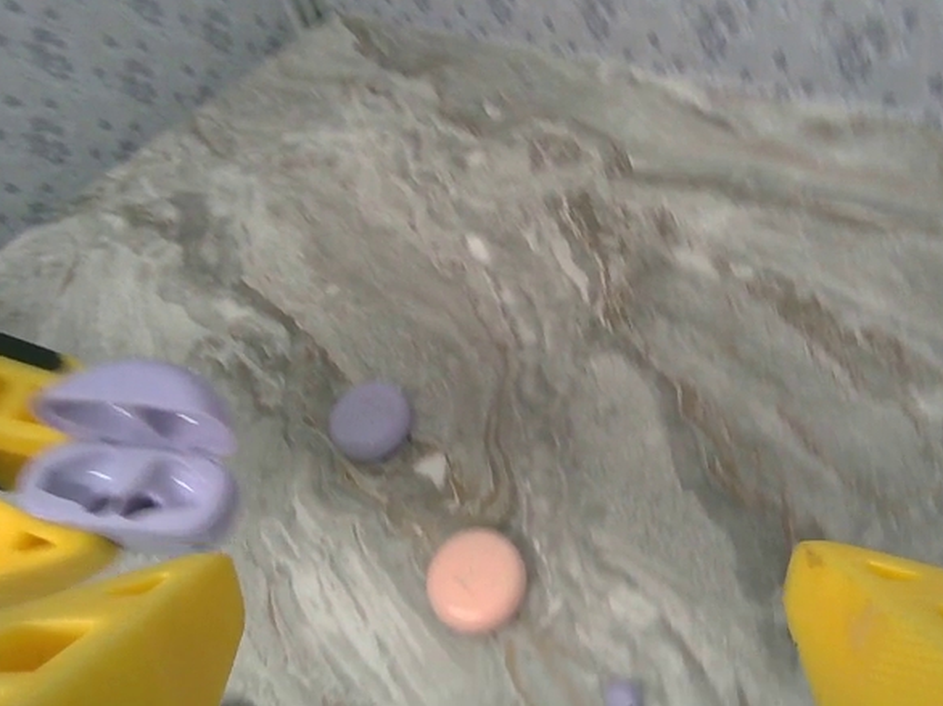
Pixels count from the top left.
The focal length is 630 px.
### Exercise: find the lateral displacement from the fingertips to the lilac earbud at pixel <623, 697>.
Right by 50 millimetres

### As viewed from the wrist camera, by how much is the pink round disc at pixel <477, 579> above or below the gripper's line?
Down by 163 millimetres

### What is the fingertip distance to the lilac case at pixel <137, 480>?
Approximately 101 millimetres

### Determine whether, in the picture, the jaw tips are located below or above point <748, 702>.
Above

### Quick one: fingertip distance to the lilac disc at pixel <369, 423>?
Approximately 287 millimetres

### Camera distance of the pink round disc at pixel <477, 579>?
Approximately 301 millimetres

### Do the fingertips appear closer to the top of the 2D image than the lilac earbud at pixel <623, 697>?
Yes

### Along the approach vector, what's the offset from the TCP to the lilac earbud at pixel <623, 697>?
Approximately 110 millimetres

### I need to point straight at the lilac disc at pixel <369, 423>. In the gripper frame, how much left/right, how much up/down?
Left by 82 millimetres; down by 134 millimetres

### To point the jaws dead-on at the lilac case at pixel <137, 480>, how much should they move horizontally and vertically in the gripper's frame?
Left by 87 millimetres; down by 20 millimetres

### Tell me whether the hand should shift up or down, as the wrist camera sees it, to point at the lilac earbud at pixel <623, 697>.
Down

